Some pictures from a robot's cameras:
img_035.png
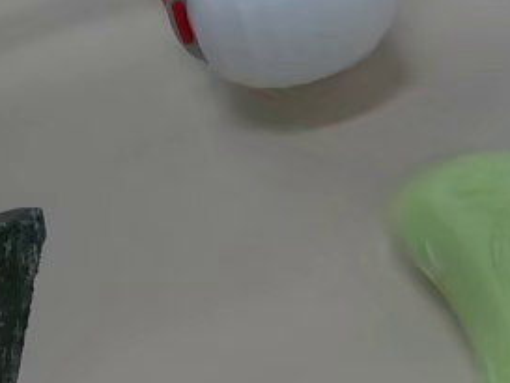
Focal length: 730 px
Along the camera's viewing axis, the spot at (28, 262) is four inches out.
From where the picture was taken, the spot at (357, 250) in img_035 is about seven inches away.
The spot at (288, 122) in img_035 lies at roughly nine inches from the camera.
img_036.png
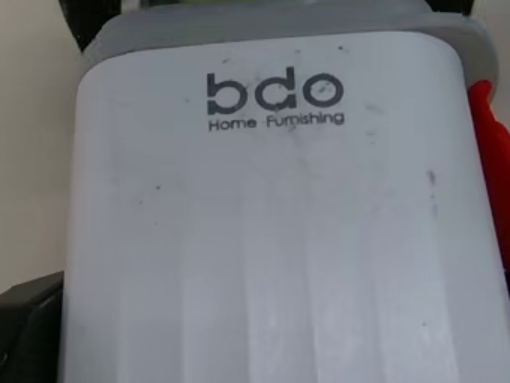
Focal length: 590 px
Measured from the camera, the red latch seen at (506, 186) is four inches away.
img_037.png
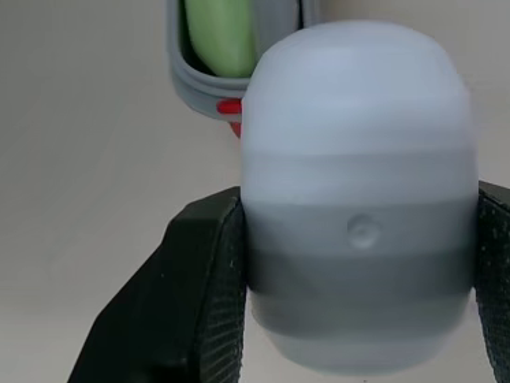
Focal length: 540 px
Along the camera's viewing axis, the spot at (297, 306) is three inches out.
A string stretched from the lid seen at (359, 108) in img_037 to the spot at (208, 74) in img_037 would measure three inches.
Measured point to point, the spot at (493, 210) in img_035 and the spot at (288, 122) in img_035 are three inches apart.
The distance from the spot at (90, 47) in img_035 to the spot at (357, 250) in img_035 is six inches.
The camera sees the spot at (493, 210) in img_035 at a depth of seven inches.
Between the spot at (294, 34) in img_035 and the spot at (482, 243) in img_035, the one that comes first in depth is the spot at (482, 243) in img_035.
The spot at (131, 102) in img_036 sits three inches from the camera.
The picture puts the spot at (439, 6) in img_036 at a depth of four inches.
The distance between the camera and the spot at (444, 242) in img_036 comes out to three inches.
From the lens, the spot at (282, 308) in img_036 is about three inches away.
